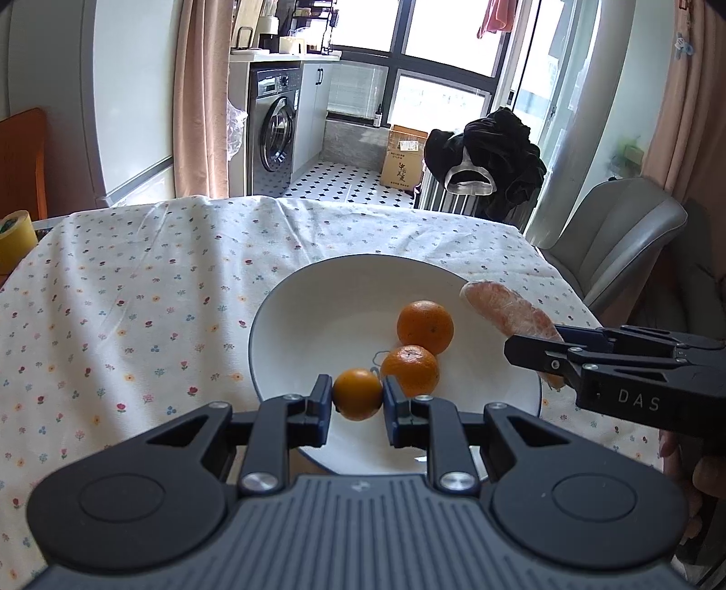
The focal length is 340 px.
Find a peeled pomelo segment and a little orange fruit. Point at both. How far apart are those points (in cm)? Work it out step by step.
Peeled pomelo segment: pixel (497, 304), depth: about 20.0 cm
Little orange fruit: pixel (412, 363), depth: about 21.2 cm
Offset in the image plane: about 6.6 cm
Depth offset = 21.2 - 20.0 = 1.2 cm
Straight-line distance = sqrt(offset in the image plane^2 + depth offset^2) = sqrt(6.6^2 + 1.2^2) = 6.7 cm
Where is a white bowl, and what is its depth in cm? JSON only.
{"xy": [331, 316], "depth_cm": 26.6}
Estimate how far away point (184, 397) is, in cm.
20.5
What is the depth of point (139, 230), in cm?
34.0
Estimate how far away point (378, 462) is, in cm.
18.9
